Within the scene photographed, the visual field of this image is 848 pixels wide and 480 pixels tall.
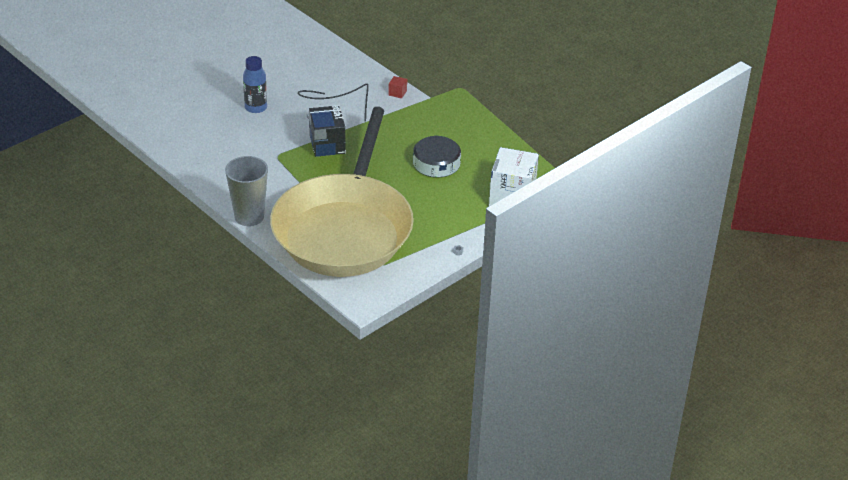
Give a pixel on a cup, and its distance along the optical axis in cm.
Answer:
(247,188), 262.4 cm

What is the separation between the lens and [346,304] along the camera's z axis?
8.368ft

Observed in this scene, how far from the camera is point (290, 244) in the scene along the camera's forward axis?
2.648 meters

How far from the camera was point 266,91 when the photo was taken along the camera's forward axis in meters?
2.926

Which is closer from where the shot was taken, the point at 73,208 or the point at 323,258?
the point at 323,258

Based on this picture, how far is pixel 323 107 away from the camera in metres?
2.848

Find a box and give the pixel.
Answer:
[327,131]

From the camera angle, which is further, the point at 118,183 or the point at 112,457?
the point at 118,183

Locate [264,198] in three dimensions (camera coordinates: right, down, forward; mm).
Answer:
(-270, -70, 2670)

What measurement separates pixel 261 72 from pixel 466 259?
560 millimetres

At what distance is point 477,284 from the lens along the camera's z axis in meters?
3.745

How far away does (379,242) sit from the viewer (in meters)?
2.658

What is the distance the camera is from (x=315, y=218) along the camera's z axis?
8.861 feet

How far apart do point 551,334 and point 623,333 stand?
8.23 inches

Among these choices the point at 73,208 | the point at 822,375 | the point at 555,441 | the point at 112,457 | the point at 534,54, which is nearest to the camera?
the point at 555,441

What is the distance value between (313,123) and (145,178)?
1308 mm

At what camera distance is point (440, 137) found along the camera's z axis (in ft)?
9.293

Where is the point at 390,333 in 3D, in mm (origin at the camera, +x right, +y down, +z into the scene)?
(-77, 214, 3612)

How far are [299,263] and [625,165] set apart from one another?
0.633m
